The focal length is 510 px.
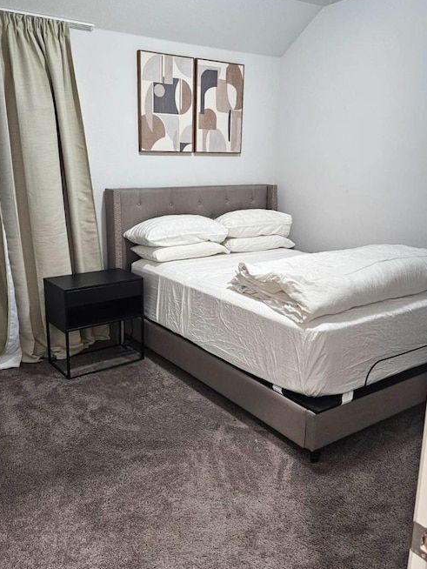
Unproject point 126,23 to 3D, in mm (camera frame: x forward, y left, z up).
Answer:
(3490, 602, 1803)

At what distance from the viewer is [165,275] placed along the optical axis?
334 cm

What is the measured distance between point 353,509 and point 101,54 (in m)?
3.16

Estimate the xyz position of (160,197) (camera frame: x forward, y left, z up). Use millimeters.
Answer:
(3859, 401, 662)

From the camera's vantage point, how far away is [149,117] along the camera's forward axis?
3766 mm

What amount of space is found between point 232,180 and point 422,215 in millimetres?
1575

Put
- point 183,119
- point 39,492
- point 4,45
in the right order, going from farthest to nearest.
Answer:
point 183,119 > point 4,45 > point 39,492

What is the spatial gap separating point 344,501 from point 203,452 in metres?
0.67

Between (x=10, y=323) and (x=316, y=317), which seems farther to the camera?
(x=10, y=323)

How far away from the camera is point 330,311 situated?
241 cm

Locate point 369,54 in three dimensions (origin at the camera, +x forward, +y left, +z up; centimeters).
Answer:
(370, -113, 167)

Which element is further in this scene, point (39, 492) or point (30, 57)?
point (30, 57)

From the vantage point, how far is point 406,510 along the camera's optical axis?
2108 millimetres

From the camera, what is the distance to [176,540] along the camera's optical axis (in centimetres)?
193

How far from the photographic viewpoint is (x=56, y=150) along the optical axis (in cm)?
329

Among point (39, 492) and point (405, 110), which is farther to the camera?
point (405, 110)

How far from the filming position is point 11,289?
11.0 ft

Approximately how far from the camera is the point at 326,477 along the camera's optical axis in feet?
7.56

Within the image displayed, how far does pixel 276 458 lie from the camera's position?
2433mm

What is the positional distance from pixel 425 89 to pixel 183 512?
2.99m

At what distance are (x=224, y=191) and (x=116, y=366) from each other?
170cm

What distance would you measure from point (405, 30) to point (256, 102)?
131 cm

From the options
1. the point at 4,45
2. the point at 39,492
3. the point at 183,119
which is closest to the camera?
the point at 39,492
